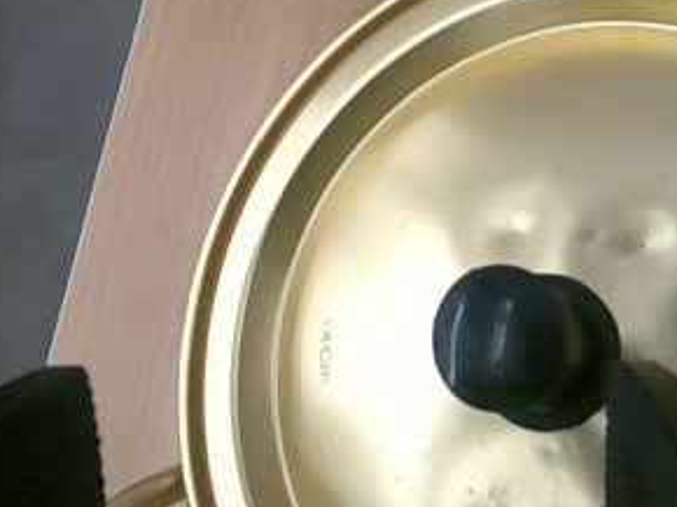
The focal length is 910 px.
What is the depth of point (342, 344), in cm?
18.8
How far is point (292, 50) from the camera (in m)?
0.311
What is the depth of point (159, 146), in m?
0.325
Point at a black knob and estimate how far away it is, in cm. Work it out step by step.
Pixel: (521, 342)
Endpoints: (501, 413), (547, 276)
Size in the image = sqrt((547 - 501)**2 + (413 - 276)**2) = 145 px
True size ~ 2.3 cm
Depth = focal length * true size / size in the image = 910 * 2.3 / 145 = 14.4 cm
